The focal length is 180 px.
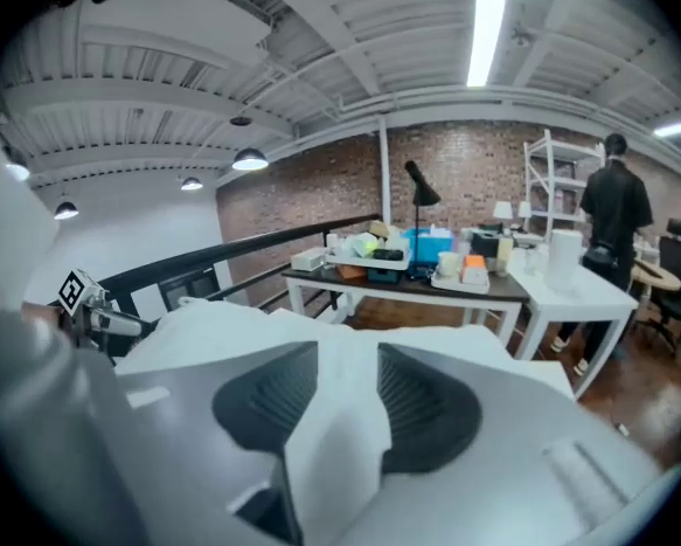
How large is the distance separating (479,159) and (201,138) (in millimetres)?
5127

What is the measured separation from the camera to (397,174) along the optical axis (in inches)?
95.54

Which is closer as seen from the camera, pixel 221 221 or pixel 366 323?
pixel 366 323

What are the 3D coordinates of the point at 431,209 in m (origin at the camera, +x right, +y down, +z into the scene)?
(1.384, -0.944, 2.370)

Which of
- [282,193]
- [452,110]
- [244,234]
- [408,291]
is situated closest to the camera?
[408,291]

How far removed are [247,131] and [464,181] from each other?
4.141 meters

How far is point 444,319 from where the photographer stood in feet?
5.121

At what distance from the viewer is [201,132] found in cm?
228.8

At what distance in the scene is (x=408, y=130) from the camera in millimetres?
2094

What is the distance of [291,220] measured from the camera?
374.5 cm

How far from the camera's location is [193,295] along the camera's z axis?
489.6cm

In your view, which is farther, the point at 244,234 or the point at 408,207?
the point at 244,234

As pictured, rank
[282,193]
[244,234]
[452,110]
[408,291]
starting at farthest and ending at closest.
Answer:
[244,234], [282,193], [452,110], [408,291]

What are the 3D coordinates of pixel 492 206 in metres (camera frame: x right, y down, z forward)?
(2.172, -0.915, 1.912)

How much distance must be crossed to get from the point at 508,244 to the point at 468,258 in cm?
20.6

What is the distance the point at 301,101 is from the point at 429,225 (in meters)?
2.897

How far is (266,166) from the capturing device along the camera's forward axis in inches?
142.48

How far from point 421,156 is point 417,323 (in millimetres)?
2356

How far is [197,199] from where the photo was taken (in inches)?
174.09

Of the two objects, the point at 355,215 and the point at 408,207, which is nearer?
the point at 408,207

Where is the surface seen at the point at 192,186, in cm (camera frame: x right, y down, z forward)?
(-362.4, -201.5, 322.6)

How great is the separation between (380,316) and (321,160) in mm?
2926

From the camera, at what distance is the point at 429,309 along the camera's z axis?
1763 millimetres
